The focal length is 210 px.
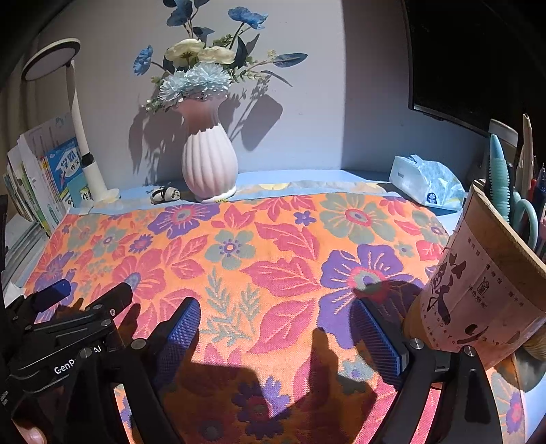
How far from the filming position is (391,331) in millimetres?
74

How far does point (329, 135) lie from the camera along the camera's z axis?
37.3 centimetres

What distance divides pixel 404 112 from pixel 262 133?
1.005 ft

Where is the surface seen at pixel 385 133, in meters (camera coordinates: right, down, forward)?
(0.229, -0.227, 0.353)

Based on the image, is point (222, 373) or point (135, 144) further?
point (135, 144)

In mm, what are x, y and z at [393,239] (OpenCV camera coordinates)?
(140, -3, 222)

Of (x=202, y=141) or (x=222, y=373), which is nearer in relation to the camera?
(x=222, y=373)

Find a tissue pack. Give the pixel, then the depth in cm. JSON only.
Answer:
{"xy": [423, 184], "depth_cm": 25.0}

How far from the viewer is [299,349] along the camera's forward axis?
138 mm

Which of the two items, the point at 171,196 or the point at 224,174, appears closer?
the point at 224,174

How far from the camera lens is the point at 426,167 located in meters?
0.25

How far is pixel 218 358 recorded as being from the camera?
0.444 feet

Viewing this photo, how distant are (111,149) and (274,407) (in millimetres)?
617

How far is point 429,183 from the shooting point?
0.816 feet

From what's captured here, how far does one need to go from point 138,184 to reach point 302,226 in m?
0.46

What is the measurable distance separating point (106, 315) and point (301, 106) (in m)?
0.42

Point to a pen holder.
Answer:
(478, 277)

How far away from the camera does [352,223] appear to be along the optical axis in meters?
0.25

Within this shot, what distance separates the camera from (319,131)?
0.37 metres
